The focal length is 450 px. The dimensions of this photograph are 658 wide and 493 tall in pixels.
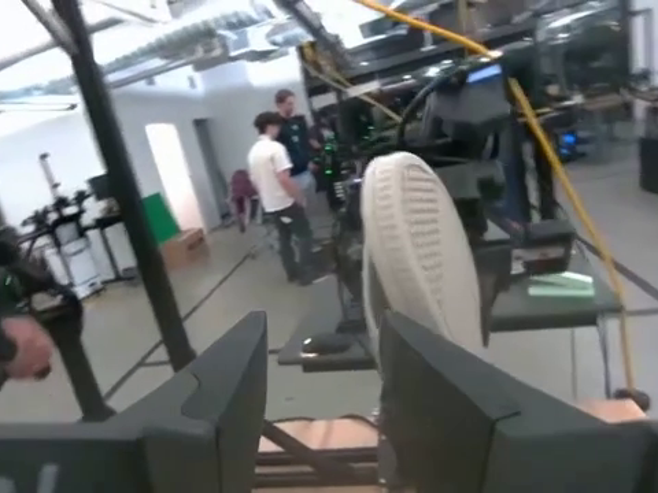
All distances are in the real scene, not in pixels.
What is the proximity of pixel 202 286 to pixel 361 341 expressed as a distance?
4.153 metres

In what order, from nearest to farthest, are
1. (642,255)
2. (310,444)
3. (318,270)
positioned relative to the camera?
(310,444), (642,255), (318,270)

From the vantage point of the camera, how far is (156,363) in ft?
11.252

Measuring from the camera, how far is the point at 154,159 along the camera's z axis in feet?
18.908

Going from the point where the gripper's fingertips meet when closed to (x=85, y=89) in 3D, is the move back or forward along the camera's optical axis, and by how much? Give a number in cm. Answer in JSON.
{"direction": "forward", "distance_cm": 51.8}

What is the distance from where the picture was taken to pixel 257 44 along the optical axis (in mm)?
5263

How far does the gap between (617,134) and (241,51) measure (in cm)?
452.6

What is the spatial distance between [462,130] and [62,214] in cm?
579.3

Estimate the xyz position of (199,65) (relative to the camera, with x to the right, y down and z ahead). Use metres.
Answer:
(-1.717, -2.401, 5.715)

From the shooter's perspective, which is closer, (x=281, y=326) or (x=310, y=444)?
(x=310, y=444)

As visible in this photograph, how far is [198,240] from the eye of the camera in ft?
20.181

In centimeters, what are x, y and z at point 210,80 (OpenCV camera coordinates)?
(-157.7, -220.7, 574.8)

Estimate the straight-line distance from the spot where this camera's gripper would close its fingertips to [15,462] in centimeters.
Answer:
8.1

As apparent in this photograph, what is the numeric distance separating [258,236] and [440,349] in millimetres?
6085

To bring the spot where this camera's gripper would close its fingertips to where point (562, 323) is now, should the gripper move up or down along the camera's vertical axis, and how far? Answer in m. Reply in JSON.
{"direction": "down", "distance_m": 0.145}

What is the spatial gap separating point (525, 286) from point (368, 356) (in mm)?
404

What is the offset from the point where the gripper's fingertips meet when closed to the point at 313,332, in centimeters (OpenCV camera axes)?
(-4.7, 22.1, 113.3)

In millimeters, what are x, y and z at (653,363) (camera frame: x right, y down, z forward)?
(1594, 580, 2323)

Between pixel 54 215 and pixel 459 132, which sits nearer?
pixel 459 132

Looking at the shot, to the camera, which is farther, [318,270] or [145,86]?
[145,86]

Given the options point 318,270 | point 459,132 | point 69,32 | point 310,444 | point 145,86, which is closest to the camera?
point 459,132

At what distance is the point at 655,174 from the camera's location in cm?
469.7

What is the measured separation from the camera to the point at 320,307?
4.615 feet

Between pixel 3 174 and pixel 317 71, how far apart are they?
12.804 ft

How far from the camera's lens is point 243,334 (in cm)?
8.9

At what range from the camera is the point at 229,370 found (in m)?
0.072

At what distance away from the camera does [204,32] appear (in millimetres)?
4857
